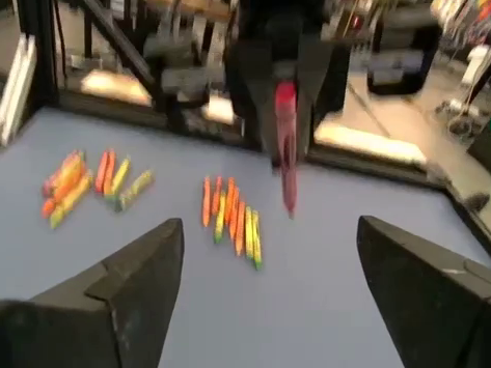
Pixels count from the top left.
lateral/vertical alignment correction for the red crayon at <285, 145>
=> Approximately 1.3 centimetres to the right and 1.3 centimetres up.
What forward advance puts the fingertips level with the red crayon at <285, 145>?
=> 6.5 centimetres forward.
